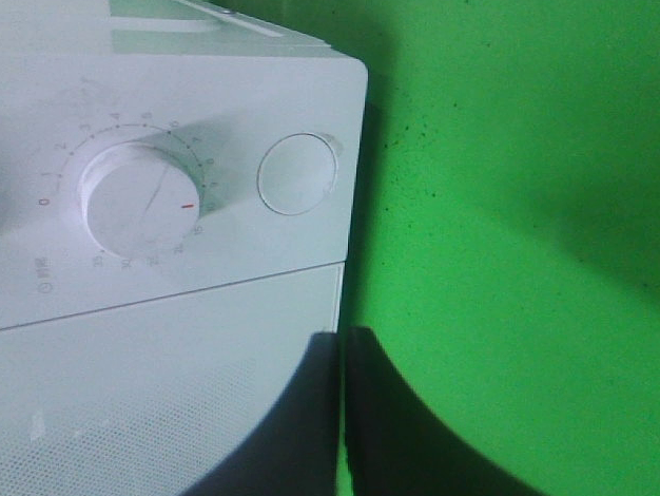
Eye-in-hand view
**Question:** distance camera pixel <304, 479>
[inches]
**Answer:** 2.5 inches.

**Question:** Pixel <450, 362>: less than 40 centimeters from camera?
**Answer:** Yes.

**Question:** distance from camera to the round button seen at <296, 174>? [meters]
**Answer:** 0.213 meters.

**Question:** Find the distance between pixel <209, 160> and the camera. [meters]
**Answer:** 0.195 meters.

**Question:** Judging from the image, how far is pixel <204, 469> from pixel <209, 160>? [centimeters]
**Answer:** 16.3 centimeters.

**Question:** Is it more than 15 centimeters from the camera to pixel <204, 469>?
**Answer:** Yes.

